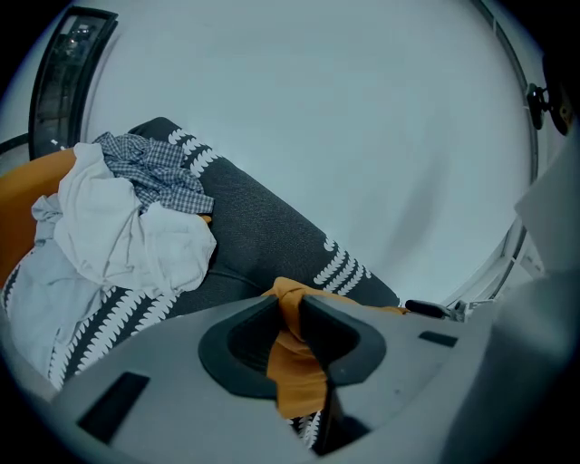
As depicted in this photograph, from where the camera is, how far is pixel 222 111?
0.307 m

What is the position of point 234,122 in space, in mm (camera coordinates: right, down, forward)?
(-160, -317, 327)

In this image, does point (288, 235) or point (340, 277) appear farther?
point (340, 277)

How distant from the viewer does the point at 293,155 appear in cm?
37.3

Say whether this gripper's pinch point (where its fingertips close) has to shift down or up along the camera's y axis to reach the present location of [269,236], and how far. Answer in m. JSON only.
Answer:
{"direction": "up", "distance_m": 0.033}

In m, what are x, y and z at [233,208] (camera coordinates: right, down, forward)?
(-0.152, -0.058, 0.359)

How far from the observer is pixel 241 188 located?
358 mm

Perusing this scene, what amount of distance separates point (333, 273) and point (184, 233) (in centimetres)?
47.4

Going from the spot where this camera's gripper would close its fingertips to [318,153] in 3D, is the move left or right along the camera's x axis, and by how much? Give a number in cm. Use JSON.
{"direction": "right", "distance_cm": 8.0}

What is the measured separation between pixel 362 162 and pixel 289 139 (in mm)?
232

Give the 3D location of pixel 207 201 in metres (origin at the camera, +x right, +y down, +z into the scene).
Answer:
(-0.209, -0.074, 0.321)

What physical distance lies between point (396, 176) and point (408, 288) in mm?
733

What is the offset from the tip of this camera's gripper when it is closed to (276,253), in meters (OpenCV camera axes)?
(-0.044, 0.019, 0.307)

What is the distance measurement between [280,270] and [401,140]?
58.7 cm

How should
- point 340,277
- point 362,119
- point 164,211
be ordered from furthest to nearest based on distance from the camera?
1. point 340,277
2. point 362,119
3. point 164,211

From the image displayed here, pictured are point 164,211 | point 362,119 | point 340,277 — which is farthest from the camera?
point 340,277

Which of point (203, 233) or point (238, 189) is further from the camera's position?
point (238, 189)

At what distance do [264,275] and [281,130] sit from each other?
453mm

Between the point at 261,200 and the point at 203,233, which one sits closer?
the point at 203,233

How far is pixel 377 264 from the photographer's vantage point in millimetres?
559

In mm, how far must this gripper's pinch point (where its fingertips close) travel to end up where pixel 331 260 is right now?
378

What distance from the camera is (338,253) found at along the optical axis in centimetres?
46.6

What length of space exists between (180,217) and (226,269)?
227mm

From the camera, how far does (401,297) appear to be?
0.703 m

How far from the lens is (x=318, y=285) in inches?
18.77

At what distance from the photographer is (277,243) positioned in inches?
16.07

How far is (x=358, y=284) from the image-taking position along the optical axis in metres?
0.510
